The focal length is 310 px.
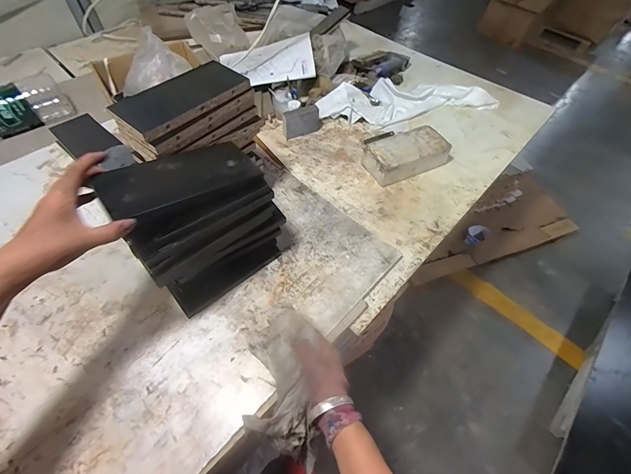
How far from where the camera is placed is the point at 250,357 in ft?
1.70

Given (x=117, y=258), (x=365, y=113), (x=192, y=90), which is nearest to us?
(x=192, y=90)

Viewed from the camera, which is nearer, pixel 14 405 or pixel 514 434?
pixel 14 405

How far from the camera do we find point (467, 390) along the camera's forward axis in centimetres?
135.6

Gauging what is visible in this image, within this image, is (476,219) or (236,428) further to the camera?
(476,219)

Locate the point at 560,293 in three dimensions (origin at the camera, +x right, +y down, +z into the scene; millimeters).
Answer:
(1236, 282, 1568)

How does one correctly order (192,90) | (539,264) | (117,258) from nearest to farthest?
(192,90) → (117,258) → (539,264)

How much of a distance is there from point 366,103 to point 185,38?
665mm

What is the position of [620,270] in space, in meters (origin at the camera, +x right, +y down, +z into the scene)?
(1.664, 0.180, 1.700)

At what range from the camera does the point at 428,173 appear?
2.690 feet

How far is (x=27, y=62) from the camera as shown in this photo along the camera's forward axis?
107.4 cm

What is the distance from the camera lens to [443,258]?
1653 mm

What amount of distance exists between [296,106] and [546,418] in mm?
1588

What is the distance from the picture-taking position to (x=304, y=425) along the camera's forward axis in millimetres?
416

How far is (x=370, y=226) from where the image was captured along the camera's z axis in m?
0.70

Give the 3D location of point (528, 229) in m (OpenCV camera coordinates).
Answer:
(1.178, -0.041, 1.718)

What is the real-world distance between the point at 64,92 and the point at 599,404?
2181mm

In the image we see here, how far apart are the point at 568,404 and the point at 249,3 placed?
2.00 m

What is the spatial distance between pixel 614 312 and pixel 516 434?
858mm

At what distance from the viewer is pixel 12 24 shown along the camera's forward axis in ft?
3.34

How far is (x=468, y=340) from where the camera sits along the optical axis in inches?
56.92

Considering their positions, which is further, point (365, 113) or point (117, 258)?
point (365, 113)

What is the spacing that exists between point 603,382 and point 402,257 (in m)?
1.31
